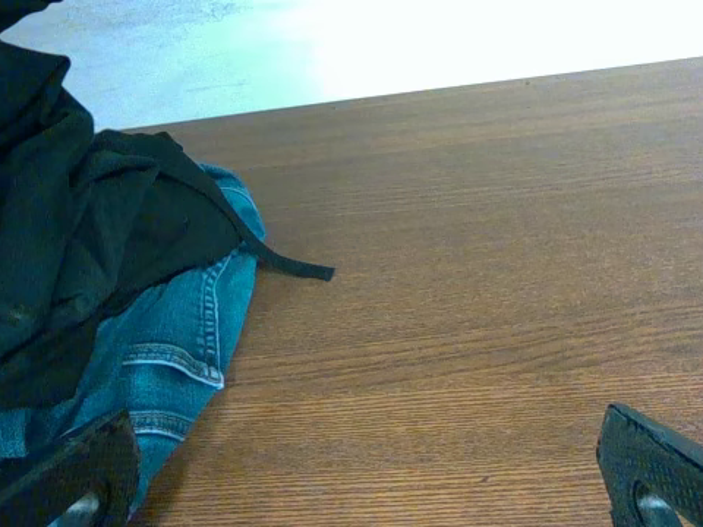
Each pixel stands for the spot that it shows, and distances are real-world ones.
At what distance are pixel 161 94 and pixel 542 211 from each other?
47.9 centimetres

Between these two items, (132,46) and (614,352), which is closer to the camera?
(614,352)

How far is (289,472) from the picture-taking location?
24.4cm

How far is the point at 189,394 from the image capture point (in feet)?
0.872

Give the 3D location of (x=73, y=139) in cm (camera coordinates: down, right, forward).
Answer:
(-6.3, -14.0, 24.5)

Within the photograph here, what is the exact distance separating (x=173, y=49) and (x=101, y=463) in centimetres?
58.0

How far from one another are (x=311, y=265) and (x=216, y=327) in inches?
3.32

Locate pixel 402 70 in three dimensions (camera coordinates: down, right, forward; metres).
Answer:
(-0.232, 0.061, 0.569)

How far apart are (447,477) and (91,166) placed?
0.244 metres

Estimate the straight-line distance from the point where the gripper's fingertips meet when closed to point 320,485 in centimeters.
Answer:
16.2

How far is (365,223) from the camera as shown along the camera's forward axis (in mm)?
394

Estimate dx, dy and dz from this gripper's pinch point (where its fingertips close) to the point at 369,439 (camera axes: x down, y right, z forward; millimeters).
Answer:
(59, 7, 155)

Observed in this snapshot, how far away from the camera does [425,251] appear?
0.356 metres

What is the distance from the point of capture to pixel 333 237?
15.14 inches

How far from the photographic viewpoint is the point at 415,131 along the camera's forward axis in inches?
19.75

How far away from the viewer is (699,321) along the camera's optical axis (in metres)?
0.273

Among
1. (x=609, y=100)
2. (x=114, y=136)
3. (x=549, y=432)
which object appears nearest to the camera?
(x=549, y=432)

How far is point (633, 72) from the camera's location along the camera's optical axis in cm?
53.8

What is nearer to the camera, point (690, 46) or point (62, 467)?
point (62, 467)

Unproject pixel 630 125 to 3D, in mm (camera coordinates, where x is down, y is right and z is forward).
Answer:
(-135, 273, 450)

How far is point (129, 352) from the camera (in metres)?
0.260

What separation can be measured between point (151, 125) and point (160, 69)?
0.076 metres

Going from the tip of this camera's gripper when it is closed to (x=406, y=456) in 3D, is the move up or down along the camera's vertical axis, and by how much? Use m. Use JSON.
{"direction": "down", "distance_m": 0.064}

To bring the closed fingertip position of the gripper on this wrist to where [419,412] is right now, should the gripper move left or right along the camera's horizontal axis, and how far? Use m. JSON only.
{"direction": "right", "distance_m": 0.034}

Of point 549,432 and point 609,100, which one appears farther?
point 609,100

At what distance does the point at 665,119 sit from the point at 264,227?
400 mm

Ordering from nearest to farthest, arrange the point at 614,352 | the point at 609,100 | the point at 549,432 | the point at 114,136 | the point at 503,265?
the point at 549,432 → the point at 614,352 → the point at 114,136 → the point at 503,265 → the point at 609,100
